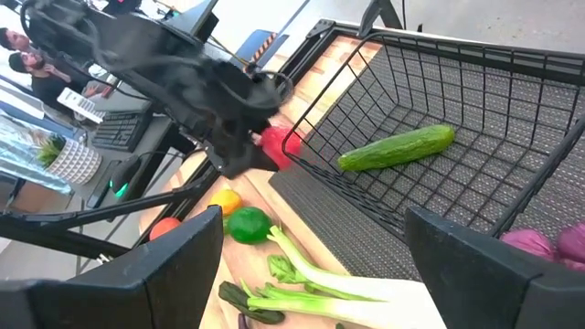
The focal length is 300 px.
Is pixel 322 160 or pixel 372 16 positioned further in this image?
pixel 372 16

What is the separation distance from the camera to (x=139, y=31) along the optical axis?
34.0 cm

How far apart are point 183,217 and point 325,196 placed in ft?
1.294

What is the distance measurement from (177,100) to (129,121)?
2.608 feet

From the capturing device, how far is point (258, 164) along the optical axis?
1.451 ft

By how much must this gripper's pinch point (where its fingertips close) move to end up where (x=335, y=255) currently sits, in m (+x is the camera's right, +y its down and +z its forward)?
(0.057, 0.112, 0.328)

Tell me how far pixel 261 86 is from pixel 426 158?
254mm

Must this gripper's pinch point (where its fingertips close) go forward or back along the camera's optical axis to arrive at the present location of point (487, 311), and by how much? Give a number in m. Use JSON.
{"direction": "back", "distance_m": 0.040}

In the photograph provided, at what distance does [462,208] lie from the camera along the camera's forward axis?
36.6 centimetres

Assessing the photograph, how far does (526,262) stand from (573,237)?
285 mm

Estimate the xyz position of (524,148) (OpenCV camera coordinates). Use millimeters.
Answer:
(286, -22, 359)

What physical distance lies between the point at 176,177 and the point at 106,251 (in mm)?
254

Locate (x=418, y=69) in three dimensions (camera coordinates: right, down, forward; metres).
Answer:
(0.221, -0.167, 0.509)

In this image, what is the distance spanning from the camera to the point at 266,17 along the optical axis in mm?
3050

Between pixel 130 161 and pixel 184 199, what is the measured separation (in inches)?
11.22

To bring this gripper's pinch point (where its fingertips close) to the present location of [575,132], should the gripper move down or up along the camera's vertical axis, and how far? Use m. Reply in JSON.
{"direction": "up", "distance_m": 0.046}

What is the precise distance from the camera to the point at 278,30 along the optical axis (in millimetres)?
2751

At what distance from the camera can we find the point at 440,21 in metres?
1.662

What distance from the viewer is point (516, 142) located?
1.199ft

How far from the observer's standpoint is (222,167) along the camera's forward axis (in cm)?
42.4

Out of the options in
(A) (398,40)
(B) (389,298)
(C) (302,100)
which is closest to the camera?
(B) (389,298)

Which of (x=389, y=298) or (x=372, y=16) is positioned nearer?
(x=389, y=298)

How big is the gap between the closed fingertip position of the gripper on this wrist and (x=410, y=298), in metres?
0.267

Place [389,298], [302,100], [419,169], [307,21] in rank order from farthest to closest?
[307,21] > [302,100] > [419,169] > [389,298]

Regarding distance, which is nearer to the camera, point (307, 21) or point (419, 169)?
point (419, 169)

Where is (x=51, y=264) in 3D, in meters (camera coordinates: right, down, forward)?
(-2.576, 1.057, 3.166)

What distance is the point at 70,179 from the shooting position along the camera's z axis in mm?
1056
